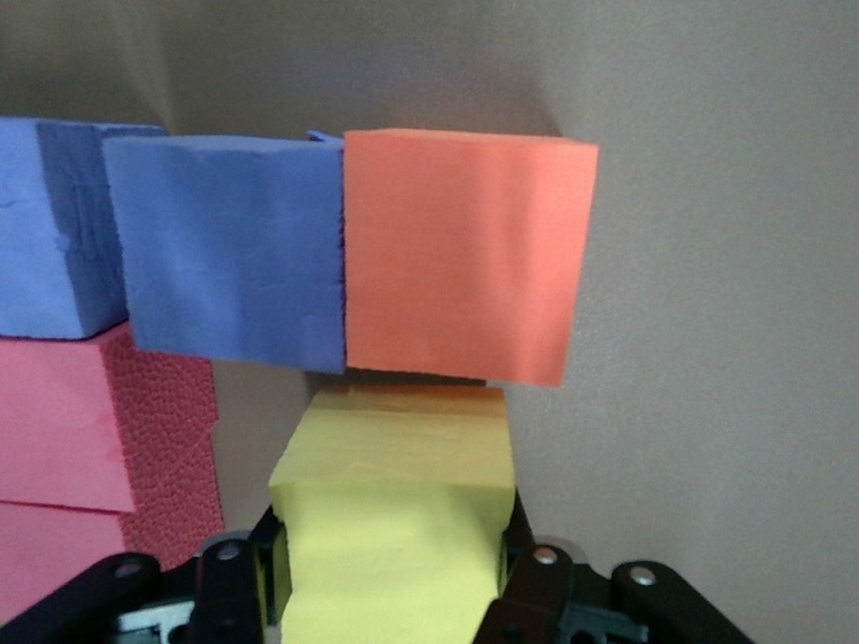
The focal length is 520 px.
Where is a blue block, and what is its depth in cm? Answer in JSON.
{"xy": [231, 220], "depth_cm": 13.1}
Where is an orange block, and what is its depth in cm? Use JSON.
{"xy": [466, 224], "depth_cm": 12.5}
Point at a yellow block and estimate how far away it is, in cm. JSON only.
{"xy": [392, 483], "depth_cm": 12.4}
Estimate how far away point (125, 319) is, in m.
0.162
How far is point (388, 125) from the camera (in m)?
0.175
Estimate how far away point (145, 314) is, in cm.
14.2
